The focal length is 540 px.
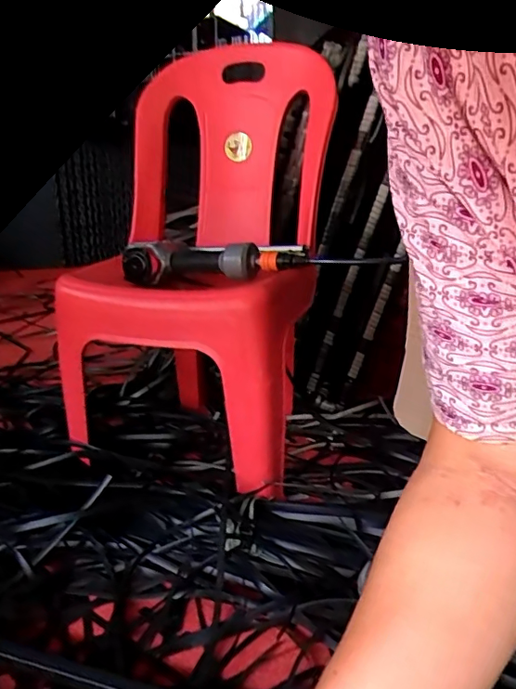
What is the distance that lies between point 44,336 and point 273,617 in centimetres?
138.0

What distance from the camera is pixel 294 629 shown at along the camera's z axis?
0.577 m

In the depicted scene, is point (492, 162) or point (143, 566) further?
point (143, 566)

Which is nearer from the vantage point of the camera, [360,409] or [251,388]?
[251,388]

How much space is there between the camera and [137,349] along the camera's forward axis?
1.346 m

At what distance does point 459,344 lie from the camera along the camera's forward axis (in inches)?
10.59

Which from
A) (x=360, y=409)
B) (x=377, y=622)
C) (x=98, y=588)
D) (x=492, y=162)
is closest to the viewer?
(x=492, y=162)

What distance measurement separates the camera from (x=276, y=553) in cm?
66.6

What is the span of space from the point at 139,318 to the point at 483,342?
685 millimetres

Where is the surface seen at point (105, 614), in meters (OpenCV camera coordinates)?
(-0.176, 0.310, 0.620)

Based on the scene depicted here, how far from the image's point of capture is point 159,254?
0.751 metres

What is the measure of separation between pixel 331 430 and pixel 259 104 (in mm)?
587

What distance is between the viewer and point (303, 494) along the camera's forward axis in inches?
31.37

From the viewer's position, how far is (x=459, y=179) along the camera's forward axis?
0.227 metres

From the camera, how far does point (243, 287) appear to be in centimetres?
67.9

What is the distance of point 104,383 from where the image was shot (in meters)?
1.119

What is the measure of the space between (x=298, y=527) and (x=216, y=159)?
0.648m

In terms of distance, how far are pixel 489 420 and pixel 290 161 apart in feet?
2.605

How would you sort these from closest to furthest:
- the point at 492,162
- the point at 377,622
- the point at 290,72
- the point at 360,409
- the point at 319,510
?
1. the point at 492,162
2. the point at 377,622
3. the point at 319,510
4. the point at 290,72
5. the point at 360,409

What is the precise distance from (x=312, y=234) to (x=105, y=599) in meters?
0.585

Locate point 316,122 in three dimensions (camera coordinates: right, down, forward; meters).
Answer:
(0.095, -0.358, 0.869)

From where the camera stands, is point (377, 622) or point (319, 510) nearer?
point (377, 622)

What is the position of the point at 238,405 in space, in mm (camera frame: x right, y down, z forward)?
(-25, 77, 685)
